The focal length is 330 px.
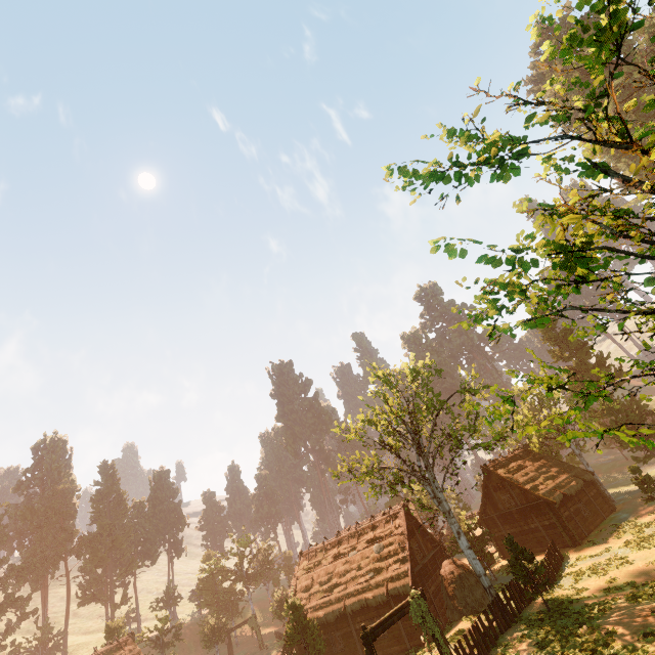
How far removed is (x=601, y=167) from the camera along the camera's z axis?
5062 mm

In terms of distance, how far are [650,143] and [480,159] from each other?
4.77ft

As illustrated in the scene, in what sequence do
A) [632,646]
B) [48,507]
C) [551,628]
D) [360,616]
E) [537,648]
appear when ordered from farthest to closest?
[48,507] → [360,616] → [551,628] → [537,648] → [632,646]

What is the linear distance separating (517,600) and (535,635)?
3.96 meters

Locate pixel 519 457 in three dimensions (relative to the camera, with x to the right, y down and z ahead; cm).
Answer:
(2065, 1404, 3525)

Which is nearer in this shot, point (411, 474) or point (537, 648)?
point (537, 648)

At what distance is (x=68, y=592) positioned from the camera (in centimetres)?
5731

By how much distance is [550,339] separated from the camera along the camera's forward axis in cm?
4800

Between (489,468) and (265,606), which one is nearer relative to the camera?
(489,468)

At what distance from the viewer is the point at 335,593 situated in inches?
1043

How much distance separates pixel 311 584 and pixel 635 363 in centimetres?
3259

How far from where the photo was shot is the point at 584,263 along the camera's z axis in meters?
3.38

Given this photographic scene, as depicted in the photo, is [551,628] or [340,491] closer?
[551,628]

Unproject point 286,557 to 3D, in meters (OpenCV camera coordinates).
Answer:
(-7.84, 43.43, 61.91)

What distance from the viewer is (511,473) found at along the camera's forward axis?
32.4 meters

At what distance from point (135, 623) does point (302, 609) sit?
72.0 metres

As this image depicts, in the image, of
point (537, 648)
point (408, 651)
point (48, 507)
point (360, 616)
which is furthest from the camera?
point (48, 507)

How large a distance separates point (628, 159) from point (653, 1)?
229 ft

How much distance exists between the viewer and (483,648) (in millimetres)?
15727

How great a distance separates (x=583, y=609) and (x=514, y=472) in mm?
17403

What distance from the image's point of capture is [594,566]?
21.9 m

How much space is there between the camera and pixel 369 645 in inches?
524

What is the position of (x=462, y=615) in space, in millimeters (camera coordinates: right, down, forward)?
(8912, 19078, 21688)
